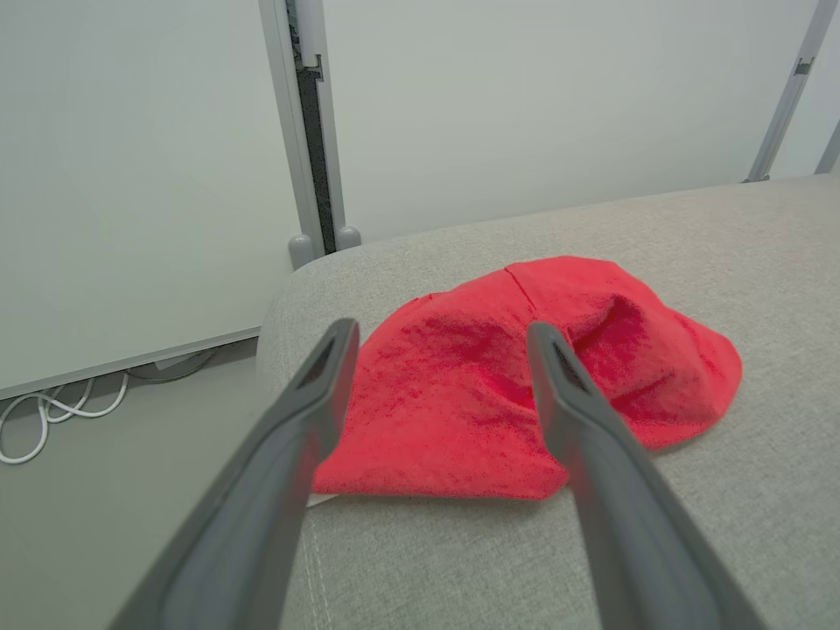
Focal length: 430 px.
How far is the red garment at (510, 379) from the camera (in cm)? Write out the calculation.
Actual span ≈ 10.9 cm
Edges: (475, 279), (552, 495)
Apparent span = sqrt((552 - 475)^2 + (495 - 279)^2) = 229 px
Depth = focal length * actual span / apparent span = 430 * 10.9 / 229 = 20.5 cm
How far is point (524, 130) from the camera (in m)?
0.759
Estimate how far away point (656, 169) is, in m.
0.942
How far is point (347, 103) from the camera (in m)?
0.621
